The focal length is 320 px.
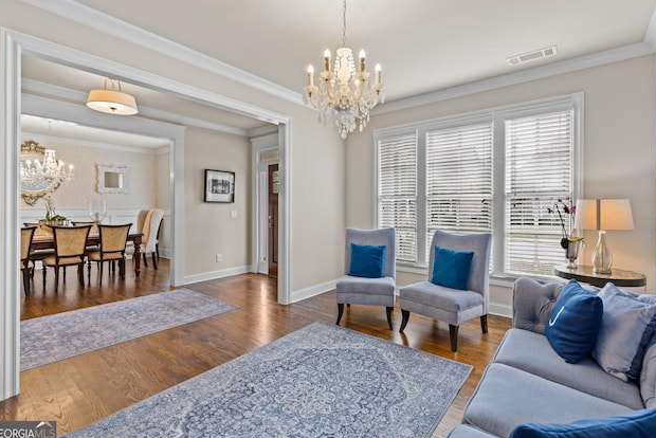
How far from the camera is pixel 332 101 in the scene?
2380 millimetres

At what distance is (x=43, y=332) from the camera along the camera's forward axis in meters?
3.22

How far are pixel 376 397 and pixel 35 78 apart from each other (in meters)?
5.00

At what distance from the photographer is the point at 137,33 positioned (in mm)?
2745

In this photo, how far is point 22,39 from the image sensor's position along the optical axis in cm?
218

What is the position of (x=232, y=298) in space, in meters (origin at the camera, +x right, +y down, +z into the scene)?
(-1.36, 1.13, 4.53)

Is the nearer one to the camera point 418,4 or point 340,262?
point 418,4

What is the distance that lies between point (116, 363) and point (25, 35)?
2.52 m

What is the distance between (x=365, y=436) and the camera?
5.83ft

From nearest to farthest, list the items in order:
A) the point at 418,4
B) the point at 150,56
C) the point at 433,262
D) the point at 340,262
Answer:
the point at 418,4
the point at 150,56
the point at 433,262
the point at 340,262

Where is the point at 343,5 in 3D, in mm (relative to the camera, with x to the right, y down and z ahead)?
(116, -1632, 2425)

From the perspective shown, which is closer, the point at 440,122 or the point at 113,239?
the point at 440,122

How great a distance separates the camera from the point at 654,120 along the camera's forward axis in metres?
2.98

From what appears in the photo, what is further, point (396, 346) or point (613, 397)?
point (396, 346)

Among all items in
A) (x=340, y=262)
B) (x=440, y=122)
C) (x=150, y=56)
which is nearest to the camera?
(x=150, y=56)

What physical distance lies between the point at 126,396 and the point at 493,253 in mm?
3919

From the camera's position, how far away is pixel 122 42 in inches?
106

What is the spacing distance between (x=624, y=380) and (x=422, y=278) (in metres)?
2.99

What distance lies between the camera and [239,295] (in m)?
4.69

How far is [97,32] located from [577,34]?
4117 mm

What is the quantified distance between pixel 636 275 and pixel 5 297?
4838 mm

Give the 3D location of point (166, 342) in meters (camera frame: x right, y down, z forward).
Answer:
(-1.55, 1.18, 3.06)

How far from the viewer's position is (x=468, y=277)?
3.26 metres
